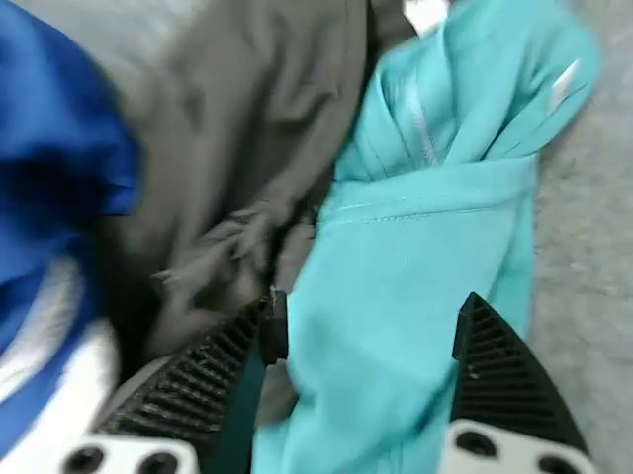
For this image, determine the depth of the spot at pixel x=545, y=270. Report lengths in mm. 185mm
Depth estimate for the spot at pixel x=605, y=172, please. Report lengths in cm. 18.4cm
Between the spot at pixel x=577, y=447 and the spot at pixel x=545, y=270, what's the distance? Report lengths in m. 0.125m
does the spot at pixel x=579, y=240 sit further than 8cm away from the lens yes
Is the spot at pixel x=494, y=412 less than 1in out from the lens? no
